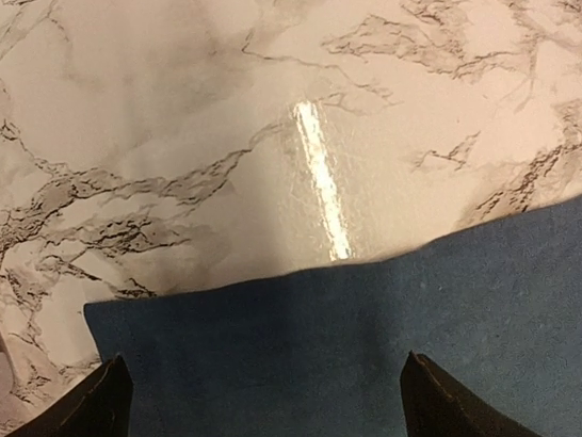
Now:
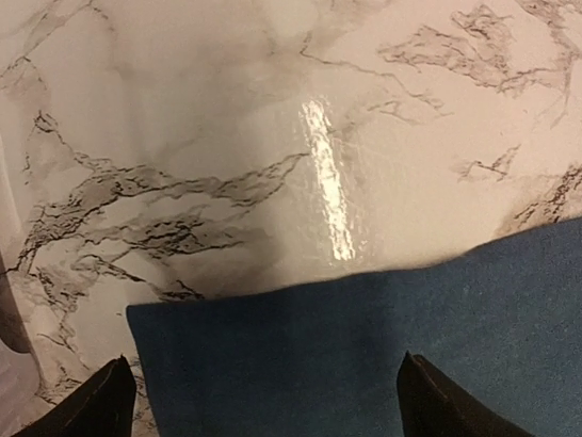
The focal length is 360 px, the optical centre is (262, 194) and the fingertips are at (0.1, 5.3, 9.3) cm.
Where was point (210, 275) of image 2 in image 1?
[160, 272]
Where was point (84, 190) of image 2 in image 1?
[44, 193]
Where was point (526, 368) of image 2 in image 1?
[498, 365]
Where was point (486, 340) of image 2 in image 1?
[451, 337]
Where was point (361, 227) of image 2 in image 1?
[308, 222]
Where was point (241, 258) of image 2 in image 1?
[189, 255]
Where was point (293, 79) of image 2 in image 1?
[235, 77]
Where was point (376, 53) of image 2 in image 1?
[320, 46]
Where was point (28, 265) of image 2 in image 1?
out of view
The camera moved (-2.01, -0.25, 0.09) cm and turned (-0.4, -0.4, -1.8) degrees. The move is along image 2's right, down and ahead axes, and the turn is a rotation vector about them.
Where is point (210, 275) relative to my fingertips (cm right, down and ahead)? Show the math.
In image 1: (160, 272)
Lens distortion: small
With the camera's turn undone = (160, 272) rotated by (0.4, 0.4, 1.8) degrees = (161, 266)
Disparity in x = 161 - 210 = -49 px
Pixels from centre = 161 - 262 = -101 px
Depth = (focal length * move right - pixels from centre * move ahead) / disparity = (360 * (-2.01) - (-101) * 0.09) / (-49) = (-723.6 - (-9.09)) / (-49) = -714.51 / (-49) = 14.6 cm
Right of the camera = (x - centre x) * depth / focal length = (210 - 262) * 14.6 / 360 = -2.1 cm
Down from the camera = (y - centre y) * depth / focal length = (275 - 194) * 14.6 / 360 = 3.3 cm
Offset = (right, down, depth) - fingertips = (-2.1, 3.3, 14.6) - (0.1, 5.3, 9.3) = (-2.2, -2.0, 5.3) cm
Would the fingertips close on that exact spot? no
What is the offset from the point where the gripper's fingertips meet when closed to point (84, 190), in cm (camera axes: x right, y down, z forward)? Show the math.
In image 1: (44, 193)
Lens distortion: too large to triangulate
Estimated depth: about 13.9 cm
Right of the camera: about -7.5 cm
Down from the camera: about -0.2 cm
Offset = (right, down, depth) - fingertips = (-7.5, -0.2, 13.9) - (0.1, 5.3, 9.3) = (-7.6, -5.5, 4.6) cm
Would the fingertips close on that exact spot? no
